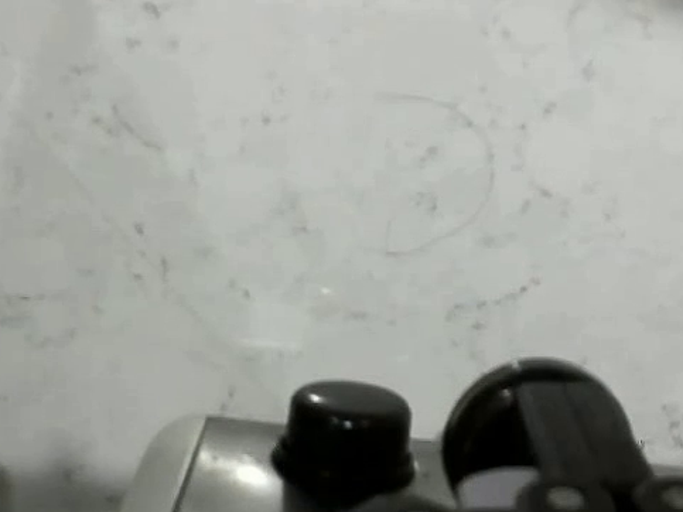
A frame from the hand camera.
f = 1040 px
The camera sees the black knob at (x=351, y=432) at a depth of 19.5cm.
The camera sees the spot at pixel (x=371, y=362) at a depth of 25.9cm.
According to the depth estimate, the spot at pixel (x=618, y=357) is 25.9cm from the camera.
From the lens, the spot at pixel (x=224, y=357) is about 25.8cm away.
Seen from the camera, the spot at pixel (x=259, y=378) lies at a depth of 26.0cm.
